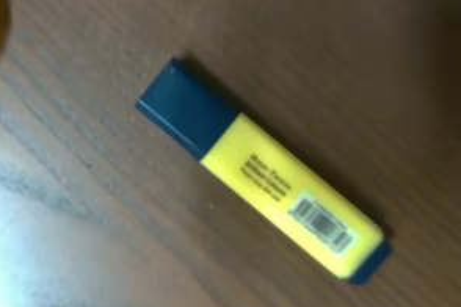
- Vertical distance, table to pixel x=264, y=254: 0 centimetres
